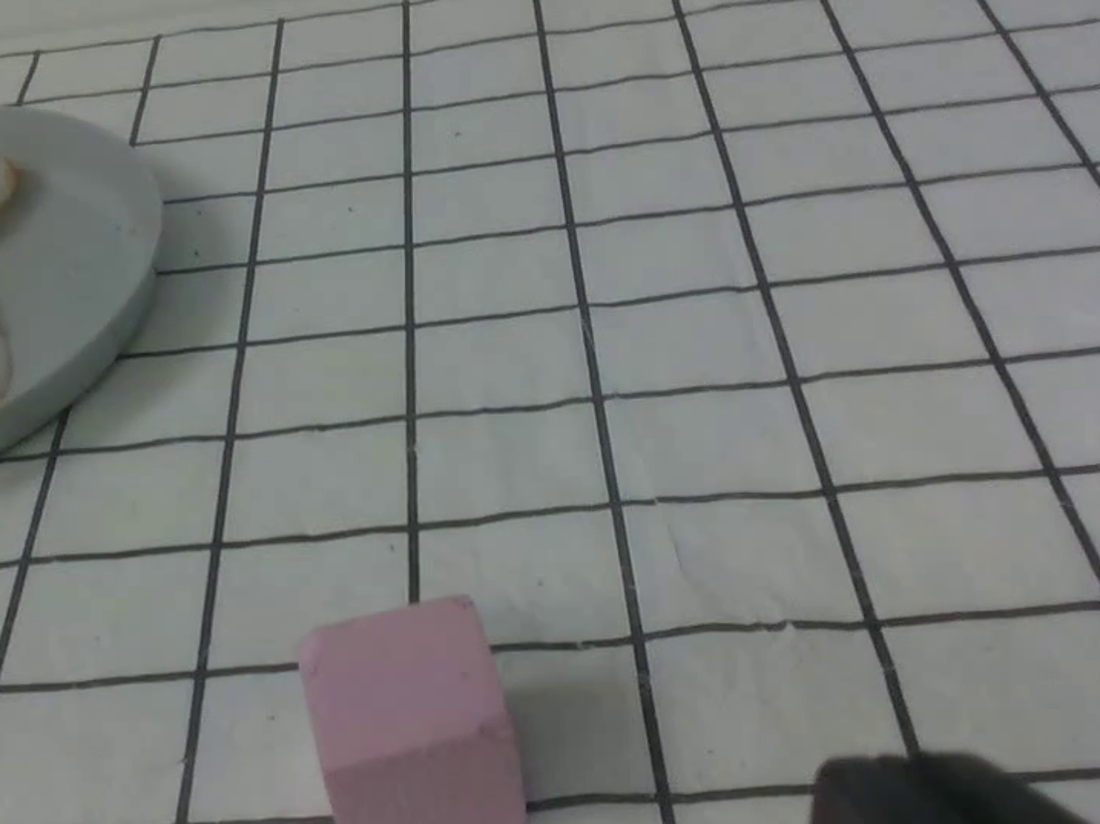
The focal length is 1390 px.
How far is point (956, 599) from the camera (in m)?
0.292
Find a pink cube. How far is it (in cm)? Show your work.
Location: (418, 731)
Edge pixels: (317, 758), (508, 711)
Size in pixels = sqrt((508 - 317)**2 + (758 - 711)**2) = 197 px
Physical size ~ 3.4 cm
Distance from the camera = focal length * physical size / size in pixels = 1390 * 3.4 / 197 = 24.0 cm
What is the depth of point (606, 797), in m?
0.271
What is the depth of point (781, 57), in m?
0.460
